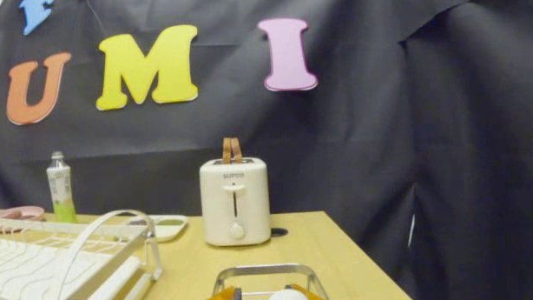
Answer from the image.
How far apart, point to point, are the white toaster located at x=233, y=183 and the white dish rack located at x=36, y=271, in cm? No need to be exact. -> 38cm.
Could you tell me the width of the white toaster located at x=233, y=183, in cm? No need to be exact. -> 12cm.
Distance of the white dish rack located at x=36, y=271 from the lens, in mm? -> 289mm.
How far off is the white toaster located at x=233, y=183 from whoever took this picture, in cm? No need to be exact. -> 48cm.
